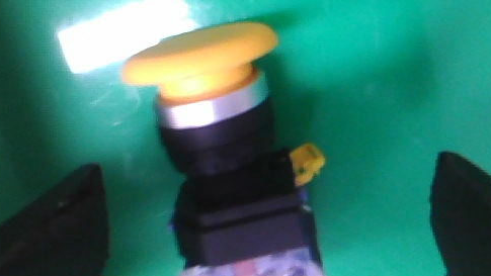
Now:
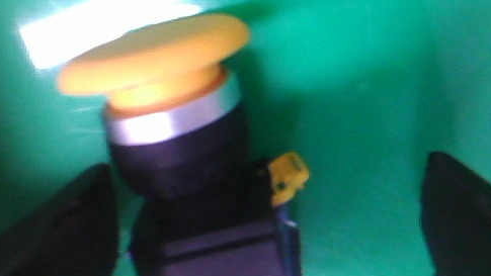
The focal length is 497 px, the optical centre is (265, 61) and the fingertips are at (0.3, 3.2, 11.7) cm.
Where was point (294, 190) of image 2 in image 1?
[312, 174]
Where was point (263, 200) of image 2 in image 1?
[287, 180]
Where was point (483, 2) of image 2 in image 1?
[475, 11]
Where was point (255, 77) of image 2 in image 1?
[279, 76]
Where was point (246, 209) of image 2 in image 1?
[273, 186]
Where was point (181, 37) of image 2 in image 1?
[224, 39]
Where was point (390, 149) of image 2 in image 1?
[394, 141]
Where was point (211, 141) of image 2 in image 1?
[246, 126]
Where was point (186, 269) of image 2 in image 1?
[221, 237]
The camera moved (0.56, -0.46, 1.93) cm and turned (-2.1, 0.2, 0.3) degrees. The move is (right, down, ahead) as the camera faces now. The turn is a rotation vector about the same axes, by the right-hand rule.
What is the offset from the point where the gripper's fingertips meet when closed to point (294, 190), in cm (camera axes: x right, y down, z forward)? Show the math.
In image 1: (312, 174)
Lens distortion: small
Corrected for the turn = (312, 174) rotated by (2.1, -0.2, -0.3) degrees = (310, 155)
Parallax in y = 155 - 190 = -35 px
Pixels from centre = 155 - 61 = 94 px
Depth = (focal length * move down - pixels from centre * move ahead) / parallax = (497 * (-0.46) - 94 * 1.93) / (-35) = (-228.62 - 181.42) / (-35) = -410.04 / (-35) = 11.7 cm
Right of the camera = (x - centre x) * depth / focal length = (294 - 265) * 11.7 / 497 = 0.7 cm
Down from the camera = (y - centre y) * depth / focal length = (190 - 61) * 11.7 / 497 = 3.0 cm
Offset = (right, down, depth) - fingertips = (0.7, 3.0, 11.7) - (0.3, 3.2, 11.7) = (0.4, -0.2, 0.0) cm
Would closing now pinch that exact spot? yes
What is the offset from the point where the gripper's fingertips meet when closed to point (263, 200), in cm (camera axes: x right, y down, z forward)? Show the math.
In image 1: (287, 180)
Lens distortion: small
Corrected for the turn = (287, 180) rotated by (2.1, -0.2, -0.3) degrees = (286, 161)
Parallax in y = 161 - 200 = -39 px
Pixels from centre = 161 - 61 = 100 px
Depth = (focal length * move down - pixels from centre * move ahead) / parallax = (497 * (-0.46) - 100 * 1.93) / (-39) = (-228.62 - 193) / (-39) = -421.62 / (-39) = 10.8 cm
Right of the camera = (x - centre x) * depth / focal length = (263 - 265) * 10.8 / 497 = 0.0 cm
Down from the camera = (y - centre y) * depth / focal length = (200 - 61) * 10.8 / 497 = 3.0 cm
Offset = (right, down, depth) - fingertips = (0.0, 3.0, 10.8) - (0.3, 3.2, 11.7) = (-0.3, -0.2, -0.9) cm
Would closing now pinch that exact spot? yes
